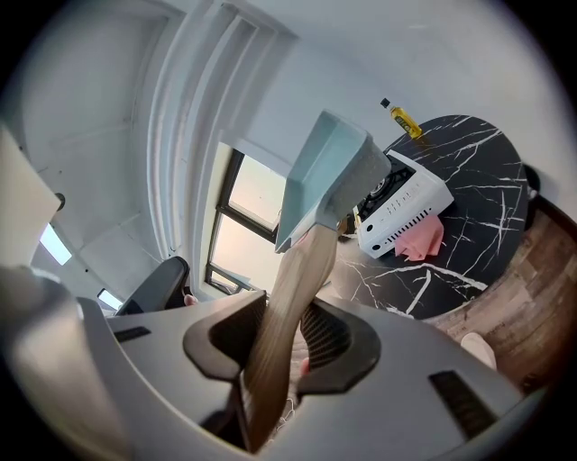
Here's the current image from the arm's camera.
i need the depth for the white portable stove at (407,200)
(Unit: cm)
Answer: Estimated at 25.9 centimeters.
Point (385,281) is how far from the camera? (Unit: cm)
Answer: The camera is 29.9 centimeters from point (385,281).
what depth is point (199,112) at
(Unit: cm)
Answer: It's roughly 82.2 centimeters from the lens.
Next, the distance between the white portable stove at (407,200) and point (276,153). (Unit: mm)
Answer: My estimate is 1024 millimeters.
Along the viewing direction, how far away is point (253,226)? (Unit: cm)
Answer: Approximately 184.2 centimeters.
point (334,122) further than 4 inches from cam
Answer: Yep.
